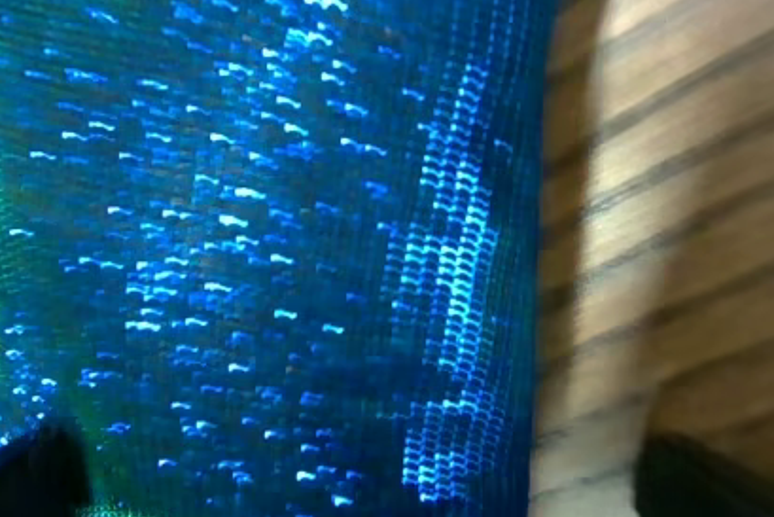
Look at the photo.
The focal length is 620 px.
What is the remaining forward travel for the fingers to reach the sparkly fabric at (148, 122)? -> 0.029 metres.
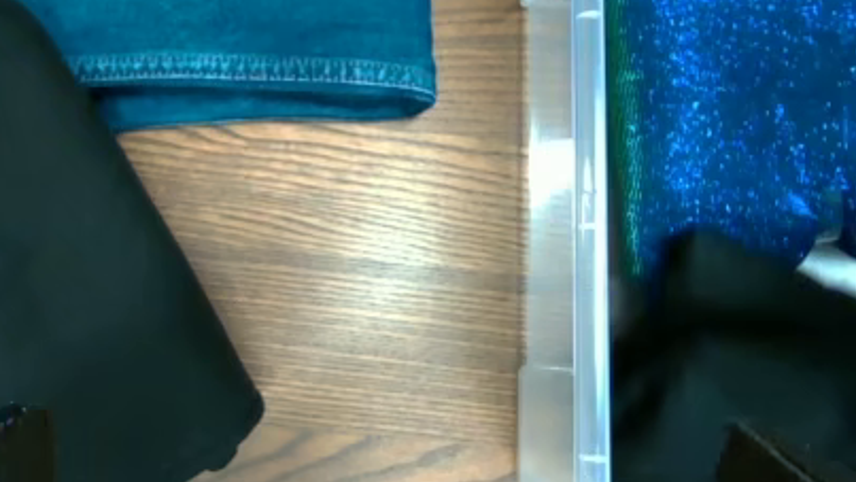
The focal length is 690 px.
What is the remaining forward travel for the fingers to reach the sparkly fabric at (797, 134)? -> 0.264 metres.
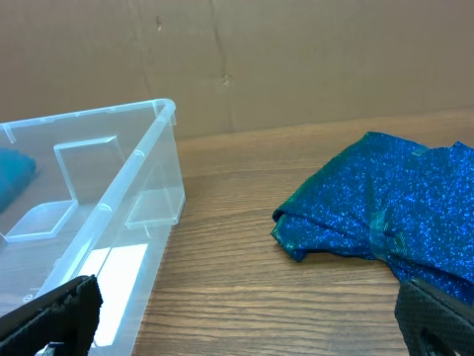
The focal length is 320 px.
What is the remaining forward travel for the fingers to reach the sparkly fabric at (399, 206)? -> 0.207 metres.
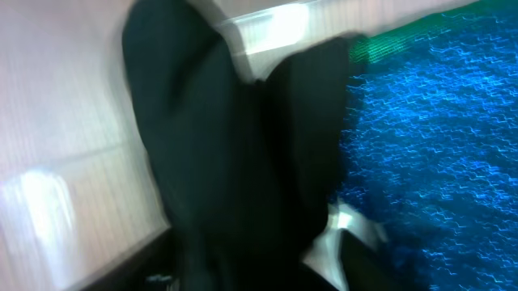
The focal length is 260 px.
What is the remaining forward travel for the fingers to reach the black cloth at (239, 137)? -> 0.095 metres.
